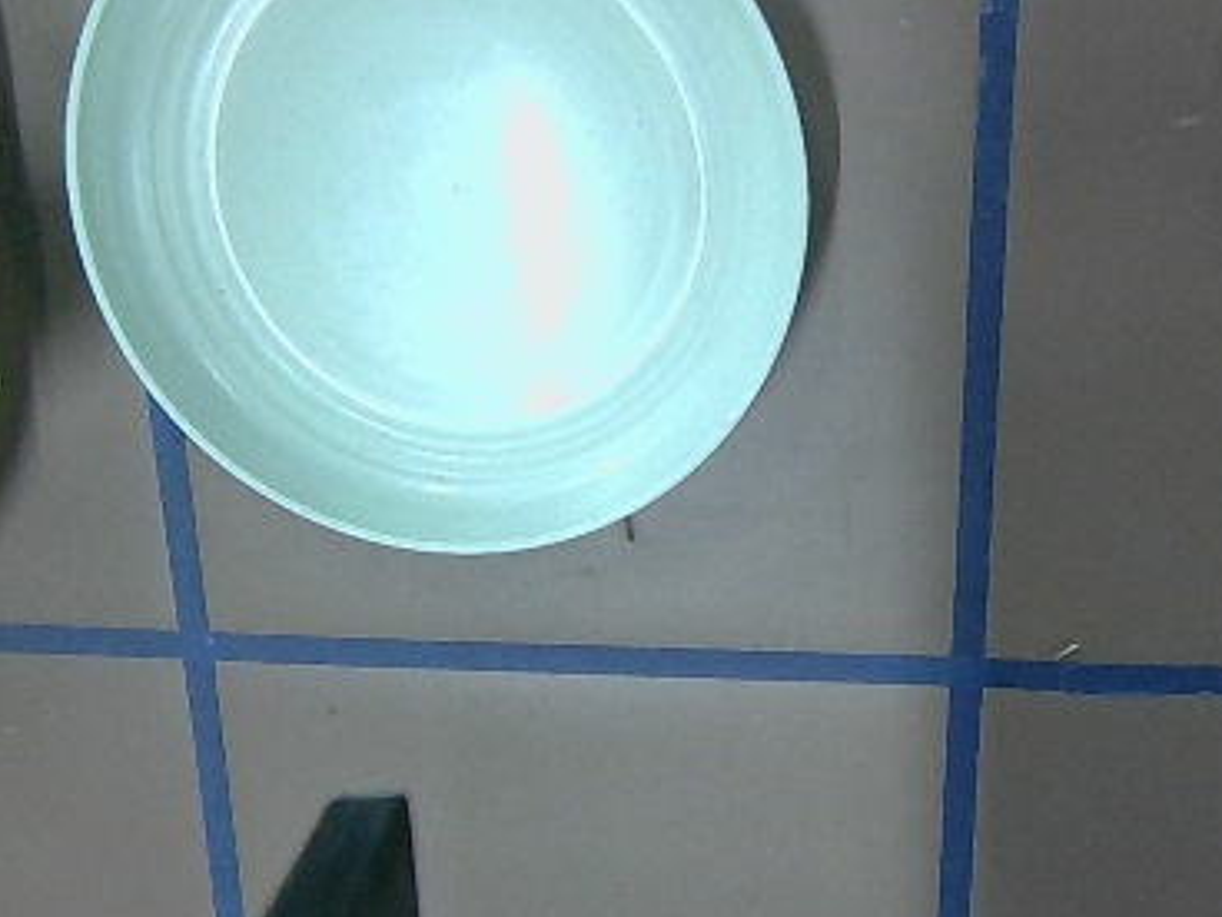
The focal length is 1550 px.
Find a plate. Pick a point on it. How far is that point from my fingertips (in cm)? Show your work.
Where the fingertips would meet: at (879, 821), depth ~ 15.9 cm
Plate: at (443, 157), depth ~ 41.9 cm
Ahead = object depth - fingertip depth = 41.9 - 15.9 = 26.0 cm
Right of the fingertips ~ -9.9 cm
Down from the fingertips ~ -11.6 cm
Straight-line distance = sqrt(ahead**2 + right**2 + down**2) = sqrt(26.0**2 + (-9.9)**2 + (-11.6)**2) = 30.1 cm
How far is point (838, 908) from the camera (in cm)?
49.3
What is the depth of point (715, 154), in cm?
40.9
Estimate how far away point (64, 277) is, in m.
0.44
